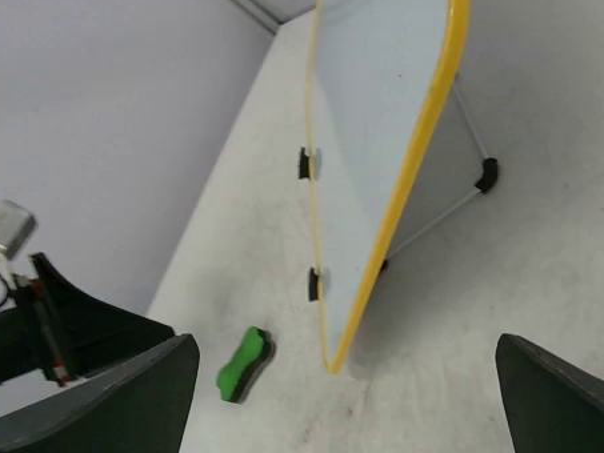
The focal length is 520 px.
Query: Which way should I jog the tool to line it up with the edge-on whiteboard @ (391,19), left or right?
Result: right
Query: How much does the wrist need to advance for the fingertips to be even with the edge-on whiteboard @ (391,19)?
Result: 6.4 inches
